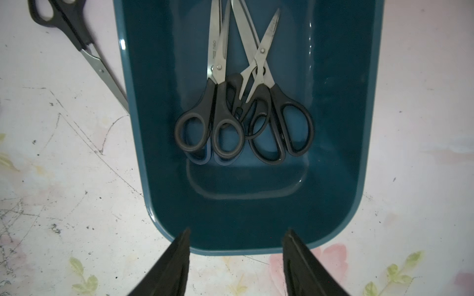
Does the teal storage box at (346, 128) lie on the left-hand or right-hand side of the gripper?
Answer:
Right
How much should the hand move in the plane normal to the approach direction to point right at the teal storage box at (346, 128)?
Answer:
Right by 3.4 in, up by 1.6 in
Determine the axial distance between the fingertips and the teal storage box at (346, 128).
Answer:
2.4 in
